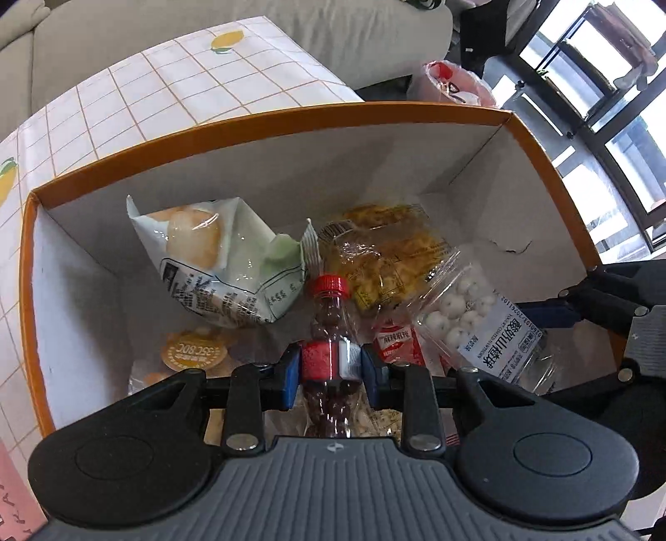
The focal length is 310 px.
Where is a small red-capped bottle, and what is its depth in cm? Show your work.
Location: (331, 353)
Edge pixels: (302, 356), (360, 356)
Span in pixels = 360 - 302 = 58 px
Actual span ≈ 2.5 cm
Depth = focal length × actual span / span in pixels = 310 × 2.5 / 58 = 13.4 cm
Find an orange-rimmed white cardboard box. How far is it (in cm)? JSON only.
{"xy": [500, 196], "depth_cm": 22.0}
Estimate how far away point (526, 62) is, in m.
1.263
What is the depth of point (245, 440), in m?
0.061
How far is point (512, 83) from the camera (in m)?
1.419
